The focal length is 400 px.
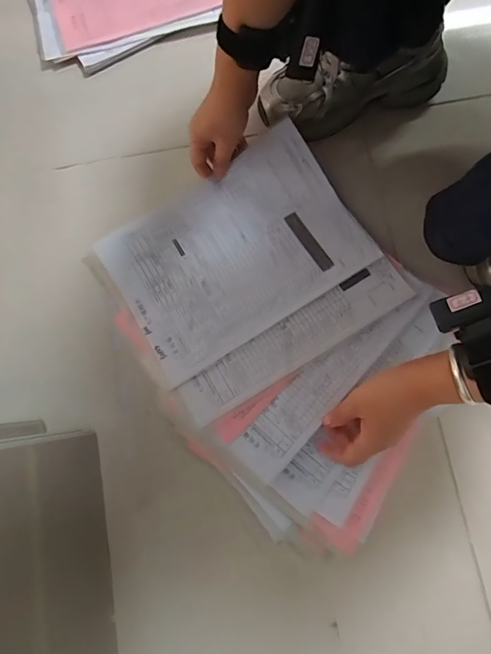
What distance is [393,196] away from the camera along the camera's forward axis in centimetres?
52.4

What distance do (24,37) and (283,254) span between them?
1.742 ft

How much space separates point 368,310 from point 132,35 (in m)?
0.518

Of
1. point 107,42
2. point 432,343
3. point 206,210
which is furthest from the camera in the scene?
point 107,42

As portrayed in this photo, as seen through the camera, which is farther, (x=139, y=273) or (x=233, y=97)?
(x=139, y=273)

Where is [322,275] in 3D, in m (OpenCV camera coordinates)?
(0.094, -0.063, 0.488)

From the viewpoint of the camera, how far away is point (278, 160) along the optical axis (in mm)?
509

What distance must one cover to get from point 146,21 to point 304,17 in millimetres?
345

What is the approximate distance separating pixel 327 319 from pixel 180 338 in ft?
0.588

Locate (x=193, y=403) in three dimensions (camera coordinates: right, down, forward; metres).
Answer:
(-0.061, 0.088, 0.463)

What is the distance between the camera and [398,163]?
540 millimetres

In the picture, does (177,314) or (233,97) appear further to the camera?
(177,314)

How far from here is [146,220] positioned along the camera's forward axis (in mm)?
508

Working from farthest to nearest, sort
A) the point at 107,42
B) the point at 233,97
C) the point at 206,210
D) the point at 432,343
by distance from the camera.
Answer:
the point at 107,42 → the point at 206,210 → the point at 432,343 → the point at 233,97

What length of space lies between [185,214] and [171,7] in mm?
346

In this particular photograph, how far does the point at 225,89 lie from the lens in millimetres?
411

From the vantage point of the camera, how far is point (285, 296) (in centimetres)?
48.8

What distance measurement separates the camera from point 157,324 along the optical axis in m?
0.495

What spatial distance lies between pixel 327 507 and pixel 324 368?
0.151 m

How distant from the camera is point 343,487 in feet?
1.442

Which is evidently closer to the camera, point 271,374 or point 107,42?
point 271,374

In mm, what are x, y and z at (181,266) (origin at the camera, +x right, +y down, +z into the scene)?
(-81, -77, 511)

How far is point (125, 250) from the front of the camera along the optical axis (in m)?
0.504
